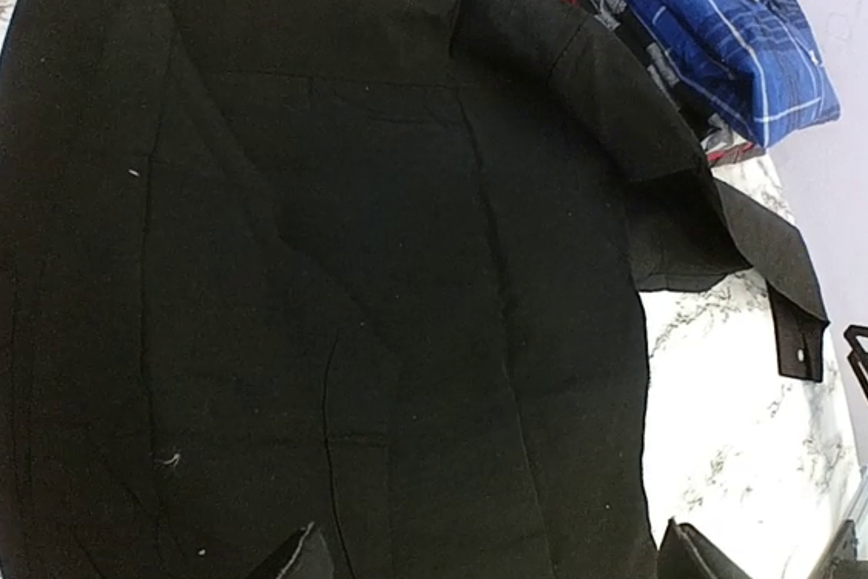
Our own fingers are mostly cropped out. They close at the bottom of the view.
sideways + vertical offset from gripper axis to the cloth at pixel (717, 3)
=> It's 14.7 cm right and 13.8 cm up.
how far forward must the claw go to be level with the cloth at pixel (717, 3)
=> 27.2 cm or so.
